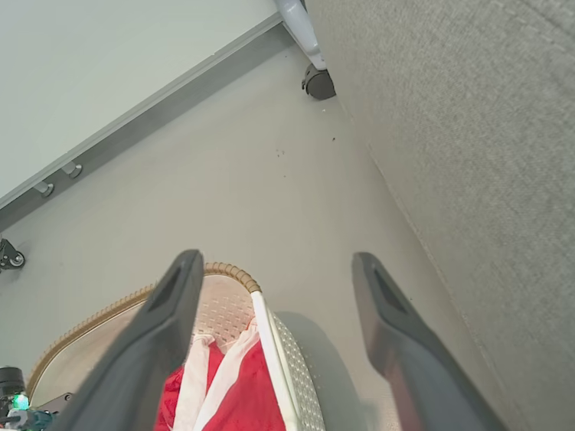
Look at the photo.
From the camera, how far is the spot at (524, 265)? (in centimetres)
approximately 14.7cm
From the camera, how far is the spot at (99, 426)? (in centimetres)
approximately 5.6cm
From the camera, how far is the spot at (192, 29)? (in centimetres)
approximately 67.6cm
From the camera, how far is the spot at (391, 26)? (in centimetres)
approximately 20.2cm
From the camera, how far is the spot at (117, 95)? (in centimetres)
approximately 71.6cm
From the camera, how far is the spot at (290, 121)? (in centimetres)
approximately 64.9cm
